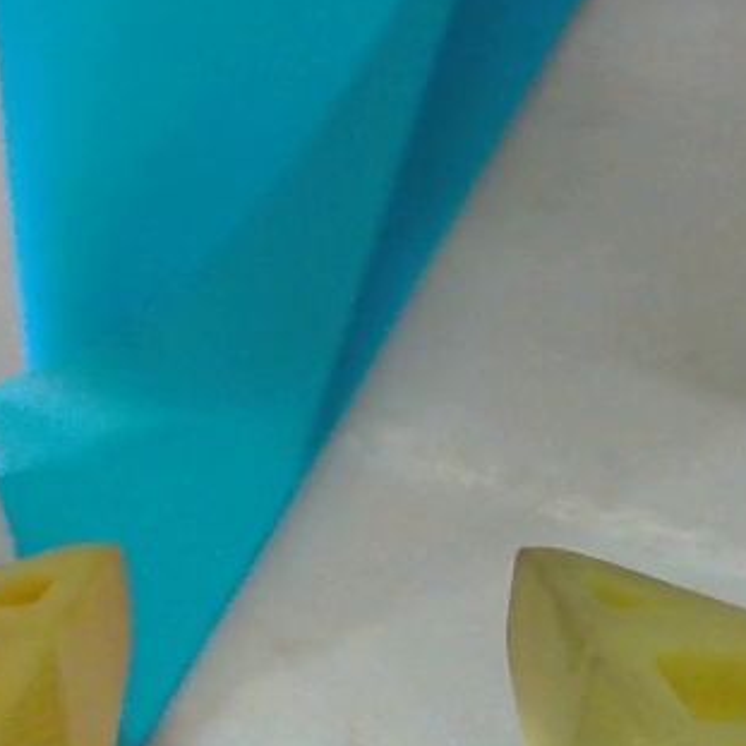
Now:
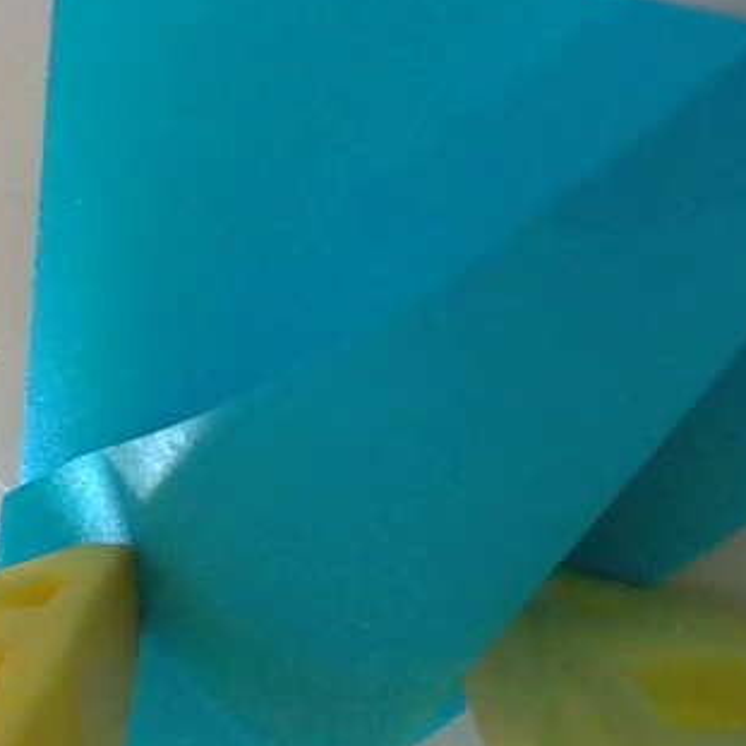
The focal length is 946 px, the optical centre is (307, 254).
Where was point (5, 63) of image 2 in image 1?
out of view
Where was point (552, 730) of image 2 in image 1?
on the gripper
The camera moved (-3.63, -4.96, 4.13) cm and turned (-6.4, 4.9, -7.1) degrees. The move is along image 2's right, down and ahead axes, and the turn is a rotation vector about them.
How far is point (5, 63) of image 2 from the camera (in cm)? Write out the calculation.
Match in image 1: out of view, so can't triangulate
Depth ~ 9.4 cm
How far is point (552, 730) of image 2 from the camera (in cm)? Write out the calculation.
Match in image 1: it moves with the camera, so can't triangulate
Depth ~ 7.4 cm
